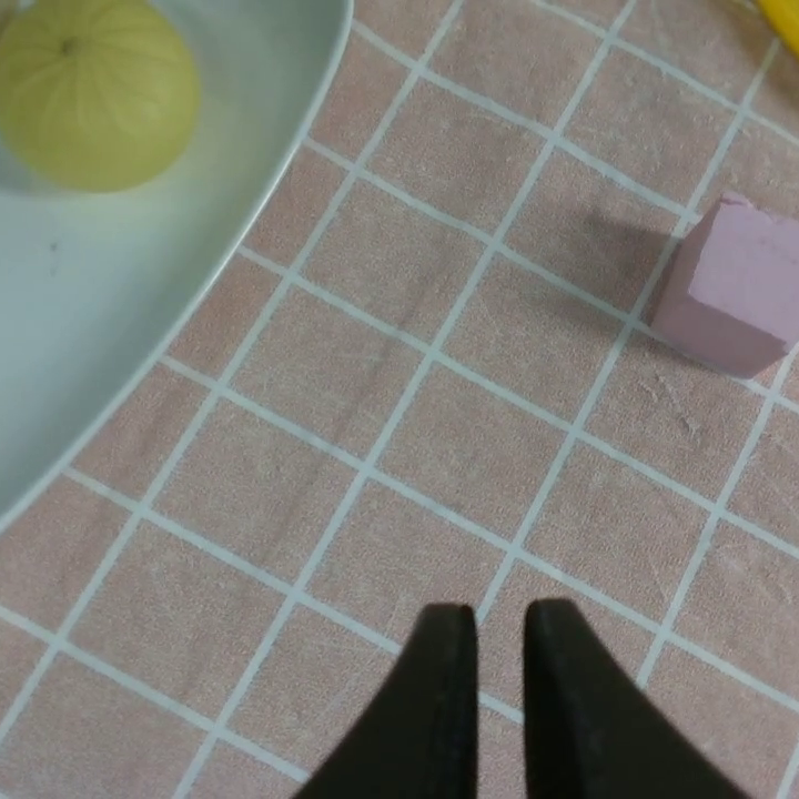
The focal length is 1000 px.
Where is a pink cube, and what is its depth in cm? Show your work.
Pixel: (751, 259)
Opposite edges: (709, 365), (775, 216)
Apparent span = sqrt((775 - 709)^2 + (365 - 216)^2) = 163 px
Real span ≈ 4.7 cm
Depth = focal length * real span / apparent span = 1000 * 4.7 / 163 = 28.8 cm
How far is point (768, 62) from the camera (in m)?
0.339
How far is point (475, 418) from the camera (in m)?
0.301
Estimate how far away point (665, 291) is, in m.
0.314
